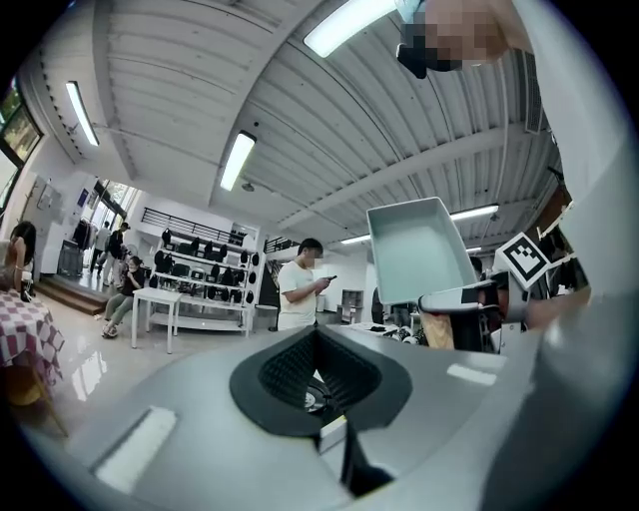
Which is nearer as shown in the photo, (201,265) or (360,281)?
(201,265)

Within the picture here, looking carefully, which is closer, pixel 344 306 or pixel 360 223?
pixel 360 223

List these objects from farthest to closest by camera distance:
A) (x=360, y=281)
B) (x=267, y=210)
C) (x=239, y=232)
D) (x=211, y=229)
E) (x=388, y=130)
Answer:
(x=239, y=232), (x=211, y=229), (x=360, y=281), (x=267, y=210), (x=388, y=130)

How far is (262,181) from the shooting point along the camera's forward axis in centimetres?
251.0

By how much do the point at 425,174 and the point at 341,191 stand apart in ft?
4.66

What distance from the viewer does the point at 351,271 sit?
5746 mm

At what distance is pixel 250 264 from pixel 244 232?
585.2 centimetres

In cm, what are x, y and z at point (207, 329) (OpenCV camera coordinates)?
(-242.0, 170.0, 265.4)

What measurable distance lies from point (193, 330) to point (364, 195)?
4.38 metres

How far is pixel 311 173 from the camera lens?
226.4 centimetres

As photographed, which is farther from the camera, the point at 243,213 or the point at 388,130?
the point at 243,213

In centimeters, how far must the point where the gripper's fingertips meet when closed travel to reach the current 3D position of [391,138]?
218.7

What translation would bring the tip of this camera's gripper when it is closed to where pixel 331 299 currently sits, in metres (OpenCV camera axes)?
(0.582, 1.889, 5.872)

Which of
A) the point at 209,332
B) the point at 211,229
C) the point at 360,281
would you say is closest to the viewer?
the point at 209,332

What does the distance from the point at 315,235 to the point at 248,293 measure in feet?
9.12

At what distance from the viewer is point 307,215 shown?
334.5cm

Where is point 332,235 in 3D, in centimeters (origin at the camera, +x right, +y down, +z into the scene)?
(49.4, -56.6, 477.6)

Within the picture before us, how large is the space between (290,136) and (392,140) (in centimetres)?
128.6

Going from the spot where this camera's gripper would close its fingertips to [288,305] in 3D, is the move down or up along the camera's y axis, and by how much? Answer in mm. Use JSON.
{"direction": "down", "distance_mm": 419}

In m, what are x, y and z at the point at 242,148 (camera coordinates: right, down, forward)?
(-0.833, -1.157, 1.365)

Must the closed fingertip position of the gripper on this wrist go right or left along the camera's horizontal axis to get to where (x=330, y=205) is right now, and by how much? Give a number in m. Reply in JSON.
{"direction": "right", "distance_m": 0.248}

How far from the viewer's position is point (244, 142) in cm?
129.2

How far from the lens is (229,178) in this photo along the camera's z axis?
1.85 meters

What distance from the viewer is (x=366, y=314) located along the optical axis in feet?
16.88

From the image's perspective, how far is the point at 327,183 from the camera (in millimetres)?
2461

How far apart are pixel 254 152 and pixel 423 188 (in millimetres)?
2831

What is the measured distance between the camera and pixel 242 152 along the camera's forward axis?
4.662 ft
